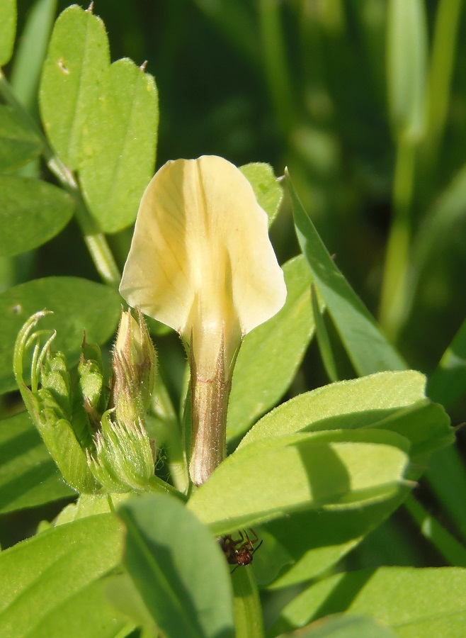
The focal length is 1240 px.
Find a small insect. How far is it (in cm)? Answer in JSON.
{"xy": [239, 548], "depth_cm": 10.7}
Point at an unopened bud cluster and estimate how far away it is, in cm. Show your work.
Pixel: (93, 407)
Opposite edges: (44, 311), (122, 491)
Span in the image = √((122 - 44)² + (491 - 311)²) = 196 px
Physical span ≈ 1.7 cm
Distance = focal length × physical span / span in the image = 1240 × 1.7 / 196 = 10.8 cm
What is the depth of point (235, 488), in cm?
9.6
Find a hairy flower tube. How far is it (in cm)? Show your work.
Pixel: (205, 280)
Opposite edges: (199, 158), (210, 473)
Span in the image = √((210 - 199)² + (473 - 158)²) = 315 px
Physical span ≈ 2.7 cm
Distance = focal length × physical span / span in the image = 1240 × 2.7 / 315 = 10.6 cm
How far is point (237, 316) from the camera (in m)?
0.110
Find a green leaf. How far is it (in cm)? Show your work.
Pixel: (300, 476)
Opposite edges: (188, 504), (404, 453)
Span in the image = √((404 - 188)² + (504 - 453)²) = 222 px
Physical span ≈ 1.7 cm
Distance = focal length × physical span / span in the image = 1240 × 1.7 / 222 = 9.5 cm
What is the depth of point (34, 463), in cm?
12.1
